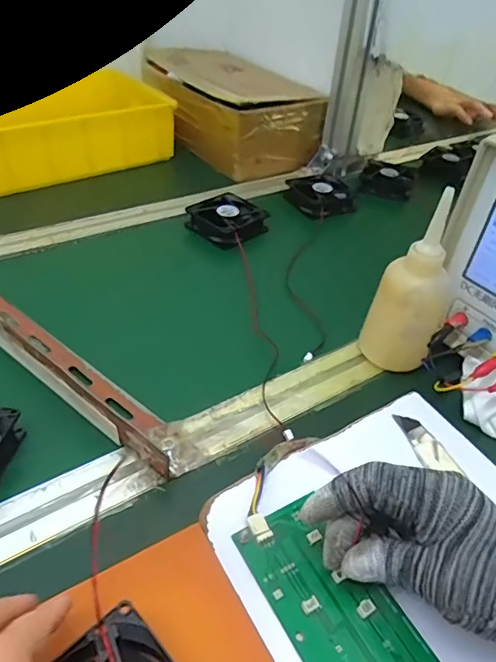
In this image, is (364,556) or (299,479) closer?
(364,556)

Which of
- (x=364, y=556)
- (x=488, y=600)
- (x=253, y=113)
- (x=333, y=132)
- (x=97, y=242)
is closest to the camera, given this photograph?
(x=488, y=600)

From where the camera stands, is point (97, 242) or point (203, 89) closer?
point (97, 242)

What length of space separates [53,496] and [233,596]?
0.468 feet

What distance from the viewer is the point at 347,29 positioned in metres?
0.667

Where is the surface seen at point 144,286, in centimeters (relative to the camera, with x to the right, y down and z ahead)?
(-12.7, -5.4, 60.8)

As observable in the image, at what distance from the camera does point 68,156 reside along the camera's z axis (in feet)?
2.206

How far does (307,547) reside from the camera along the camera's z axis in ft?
1.009

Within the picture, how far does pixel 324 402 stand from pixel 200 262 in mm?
275

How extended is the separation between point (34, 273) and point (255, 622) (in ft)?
1.427

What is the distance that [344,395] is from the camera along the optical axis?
0.431m

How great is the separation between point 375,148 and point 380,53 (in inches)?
7.18

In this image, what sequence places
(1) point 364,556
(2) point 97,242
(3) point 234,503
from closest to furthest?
(1) point 364,556
(3) point 234,503
(2) point 97,242

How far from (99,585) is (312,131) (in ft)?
2.245

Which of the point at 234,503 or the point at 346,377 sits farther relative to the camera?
the point at 346,377

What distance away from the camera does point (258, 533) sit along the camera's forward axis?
308mm

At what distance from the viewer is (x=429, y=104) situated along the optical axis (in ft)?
3.416

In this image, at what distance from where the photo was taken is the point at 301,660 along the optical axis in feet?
0.870

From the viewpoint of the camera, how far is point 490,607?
0.780 ft

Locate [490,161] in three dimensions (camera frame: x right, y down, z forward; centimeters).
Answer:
(18.7, -13.1, 38.4)

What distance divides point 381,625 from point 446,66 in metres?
0.604

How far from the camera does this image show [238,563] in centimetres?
29.9

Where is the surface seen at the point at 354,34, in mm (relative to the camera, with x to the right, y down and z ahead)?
(142, -396, 665)
